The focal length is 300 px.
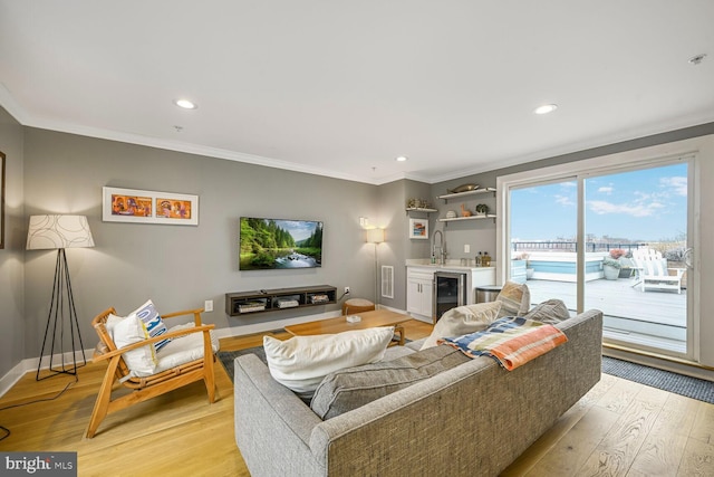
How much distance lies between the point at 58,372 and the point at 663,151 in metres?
6.16

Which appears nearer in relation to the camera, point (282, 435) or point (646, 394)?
point (282, 435)

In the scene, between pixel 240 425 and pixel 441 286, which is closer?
pixel 240 425

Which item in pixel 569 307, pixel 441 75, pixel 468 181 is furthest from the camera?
pixel 468 181

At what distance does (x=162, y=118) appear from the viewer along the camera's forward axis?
2.80 meters

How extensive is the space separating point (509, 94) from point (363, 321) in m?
2.46

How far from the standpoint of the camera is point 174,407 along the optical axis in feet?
7.32

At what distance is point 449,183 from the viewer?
503 centimetres

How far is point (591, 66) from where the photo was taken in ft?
6.47

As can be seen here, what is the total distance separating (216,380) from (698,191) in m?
4.73

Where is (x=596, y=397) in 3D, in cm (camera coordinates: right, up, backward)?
(190, -126, -237)

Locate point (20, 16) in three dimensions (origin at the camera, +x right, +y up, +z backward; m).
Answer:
(-1.74, 1.15, -1.54)

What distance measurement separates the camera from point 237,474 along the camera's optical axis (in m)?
1.59

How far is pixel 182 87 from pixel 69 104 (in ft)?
3.76

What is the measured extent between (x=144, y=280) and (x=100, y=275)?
0.37 meters

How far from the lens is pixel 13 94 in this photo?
7.74 ft

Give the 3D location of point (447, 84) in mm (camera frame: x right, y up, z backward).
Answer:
(672, 1137, -2205)

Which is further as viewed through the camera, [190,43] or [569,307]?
[569,307]

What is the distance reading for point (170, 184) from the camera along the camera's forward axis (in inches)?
136

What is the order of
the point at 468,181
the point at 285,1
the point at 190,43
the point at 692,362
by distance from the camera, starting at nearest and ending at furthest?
the point at 285,1, the point at 190,43, the point at 692,362, the point at 468,181

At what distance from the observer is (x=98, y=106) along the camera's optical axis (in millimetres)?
2559

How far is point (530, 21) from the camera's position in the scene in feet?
5.20

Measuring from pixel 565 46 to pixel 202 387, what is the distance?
361cm
